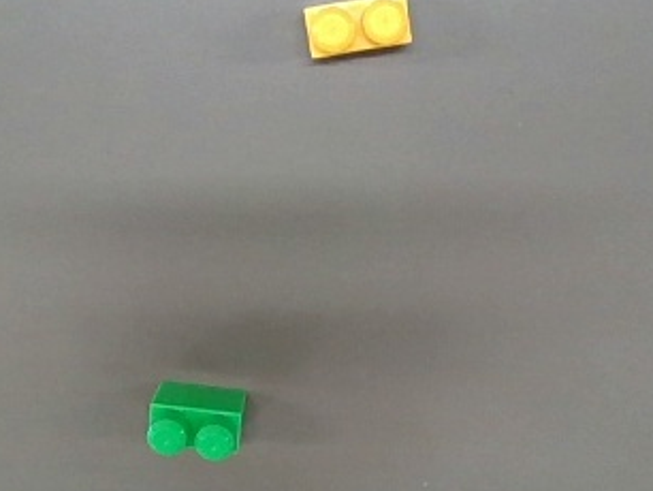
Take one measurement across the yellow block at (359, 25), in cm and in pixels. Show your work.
Physical size ~ 6.3 cm
Opposite edges: (307, 34), (408, 18)
Apparent size = sqrt((408 - 307)**2 + (34 - 18)**2) = 102 px
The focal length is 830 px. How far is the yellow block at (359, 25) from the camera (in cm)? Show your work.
Distance = focal length * physical size / apparent size = 830 * 6.3 / 102 = 51.3 cm
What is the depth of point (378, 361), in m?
0.57
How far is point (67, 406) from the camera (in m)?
0.58
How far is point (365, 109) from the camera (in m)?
0.53
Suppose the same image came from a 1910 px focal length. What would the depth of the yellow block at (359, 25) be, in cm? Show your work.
Distance = focal length * physical size / apparent size = 1910 * 6.3 / 102 = 118.0 cm
